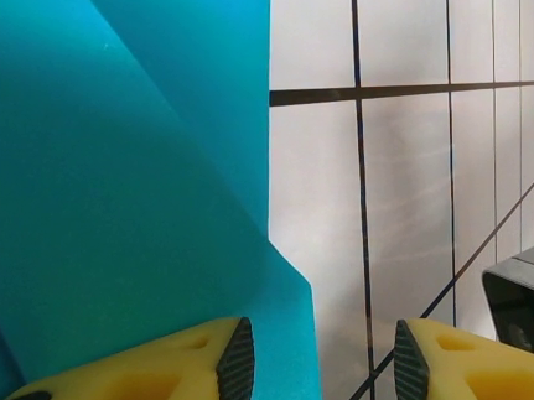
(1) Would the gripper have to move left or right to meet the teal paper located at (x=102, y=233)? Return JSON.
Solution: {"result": "left"}
